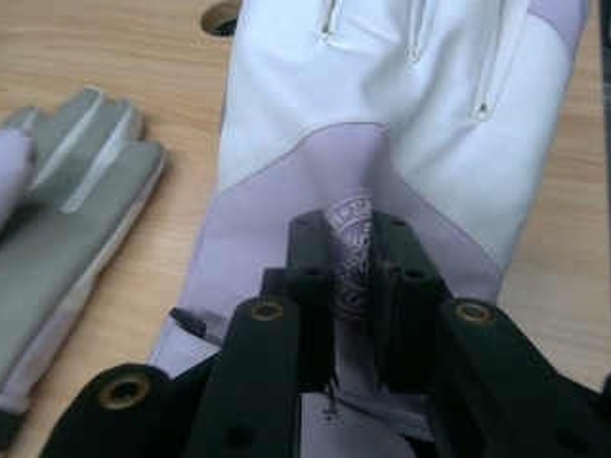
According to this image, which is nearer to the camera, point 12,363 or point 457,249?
point 457,249

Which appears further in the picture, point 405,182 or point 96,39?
point 96,39

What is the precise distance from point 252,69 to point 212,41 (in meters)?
0.21

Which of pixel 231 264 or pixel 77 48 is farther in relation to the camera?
pixel 77 48

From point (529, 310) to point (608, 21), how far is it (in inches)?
52.93

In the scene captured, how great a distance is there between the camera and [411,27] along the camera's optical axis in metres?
0.12

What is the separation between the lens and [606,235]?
19.1 centimetres

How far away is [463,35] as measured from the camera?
0.399 ft

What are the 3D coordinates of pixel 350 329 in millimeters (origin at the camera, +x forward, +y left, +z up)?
(95, -10, -23)

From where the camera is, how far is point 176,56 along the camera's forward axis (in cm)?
29.8

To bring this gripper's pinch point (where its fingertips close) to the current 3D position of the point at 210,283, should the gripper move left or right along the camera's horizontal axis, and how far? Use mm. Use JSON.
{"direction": "left", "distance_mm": 42}

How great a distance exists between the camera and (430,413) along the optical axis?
0.249 ft

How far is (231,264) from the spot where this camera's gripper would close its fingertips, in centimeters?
4.4

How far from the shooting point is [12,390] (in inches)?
6.54

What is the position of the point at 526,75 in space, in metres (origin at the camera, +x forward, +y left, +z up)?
(0.124, -0.066, 0.046)

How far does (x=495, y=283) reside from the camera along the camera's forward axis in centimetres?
12.9

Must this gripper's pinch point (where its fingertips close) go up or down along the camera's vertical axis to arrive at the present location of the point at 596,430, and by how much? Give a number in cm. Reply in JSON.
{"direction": "down", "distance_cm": 1.7}

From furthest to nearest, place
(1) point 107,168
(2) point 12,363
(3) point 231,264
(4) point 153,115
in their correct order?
(4) point 153,115 → (1) point 107,168 → (2) point 12,363 → (3) point 231,264

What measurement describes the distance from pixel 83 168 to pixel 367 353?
0.19 m

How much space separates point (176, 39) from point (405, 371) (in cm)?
30.9

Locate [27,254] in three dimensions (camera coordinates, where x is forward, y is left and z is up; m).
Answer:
(0.188, 0.127, -0.012)

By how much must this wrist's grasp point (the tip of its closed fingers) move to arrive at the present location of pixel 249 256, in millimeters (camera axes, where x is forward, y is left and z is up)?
(24, 27, -3)

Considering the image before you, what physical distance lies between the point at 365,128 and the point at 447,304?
0.146 feet

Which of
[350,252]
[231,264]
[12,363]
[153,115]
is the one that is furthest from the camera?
[153,115]

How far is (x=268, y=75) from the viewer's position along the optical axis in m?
0.11

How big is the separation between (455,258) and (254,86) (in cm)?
7.6

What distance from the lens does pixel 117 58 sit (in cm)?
30.6
